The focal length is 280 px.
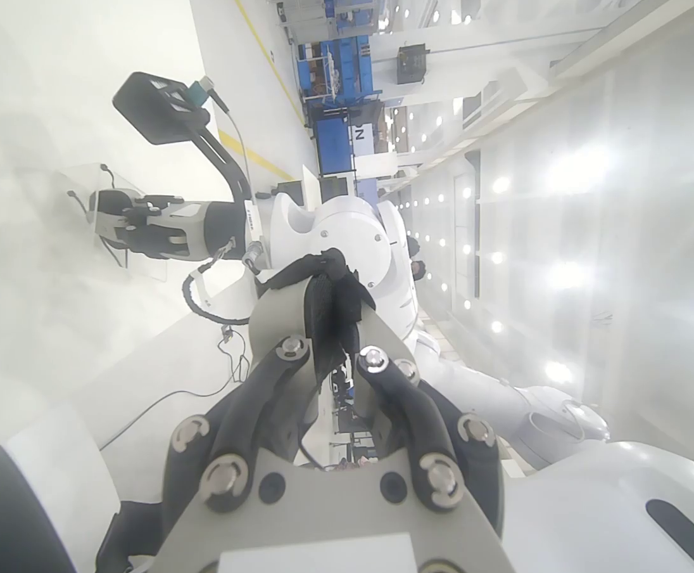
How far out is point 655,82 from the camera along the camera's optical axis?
3.500 m

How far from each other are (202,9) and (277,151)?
1.565 m

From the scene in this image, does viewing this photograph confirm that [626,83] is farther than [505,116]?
No

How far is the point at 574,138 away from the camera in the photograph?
4338mm

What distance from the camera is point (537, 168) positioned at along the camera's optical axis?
15.834 feet

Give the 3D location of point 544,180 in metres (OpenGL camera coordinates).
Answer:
(3.243, 1.753, -4.739)

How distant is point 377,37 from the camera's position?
4.667 metres

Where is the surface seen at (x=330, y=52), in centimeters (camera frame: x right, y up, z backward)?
(-29.6, 399.5, -480.7)

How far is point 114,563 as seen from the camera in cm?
58.0

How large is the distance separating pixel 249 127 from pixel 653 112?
4.784 meters

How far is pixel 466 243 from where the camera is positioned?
651.0 cm

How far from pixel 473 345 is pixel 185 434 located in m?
6.860

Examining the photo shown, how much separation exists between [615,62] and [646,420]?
4.777 metres

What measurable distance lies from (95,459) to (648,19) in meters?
6.026

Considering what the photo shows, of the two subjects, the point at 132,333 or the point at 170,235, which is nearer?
the point at 170,235

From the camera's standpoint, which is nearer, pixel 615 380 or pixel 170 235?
pixel 170 235

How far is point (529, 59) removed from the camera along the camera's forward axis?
4479 mm

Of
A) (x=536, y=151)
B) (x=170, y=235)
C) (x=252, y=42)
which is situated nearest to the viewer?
(x=170, y=235)

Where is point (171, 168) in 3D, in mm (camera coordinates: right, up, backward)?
(-262, 175, -413)

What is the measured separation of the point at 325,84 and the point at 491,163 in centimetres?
356.0

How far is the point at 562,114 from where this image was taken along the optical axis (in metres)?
4.486

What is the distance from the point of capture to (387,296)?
11.21 inches

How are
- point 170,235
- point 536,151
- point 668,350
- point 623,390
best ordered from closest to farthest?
point 170,235
point 668,350
point 623,390
point 536,151
